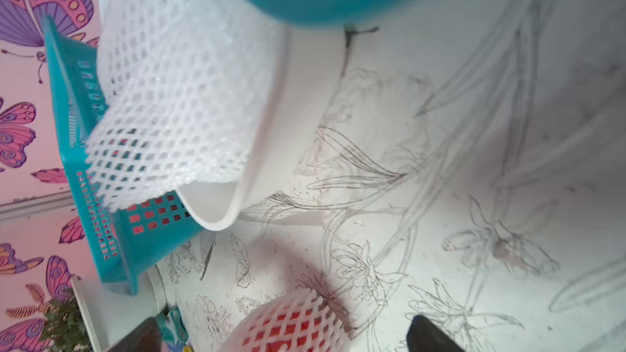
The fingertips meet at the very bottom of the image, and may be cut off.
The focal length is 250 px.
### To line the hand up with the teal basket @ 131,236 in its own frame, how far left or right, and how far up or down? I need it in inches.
left 5.4 in; down 1.9 in

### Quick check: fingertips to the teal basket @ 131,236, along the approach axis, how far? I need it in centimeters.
about 12.0 cm

